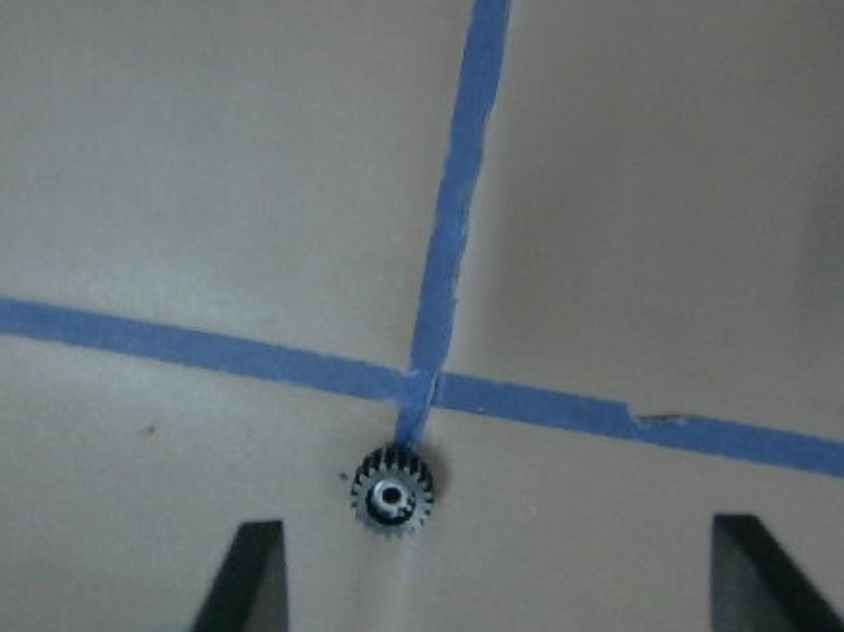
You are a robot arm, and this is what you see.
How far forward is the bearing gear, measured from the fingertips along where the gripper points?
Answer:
about 73 millimeters
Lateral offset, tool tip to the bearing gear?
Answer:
left 21 millimeters
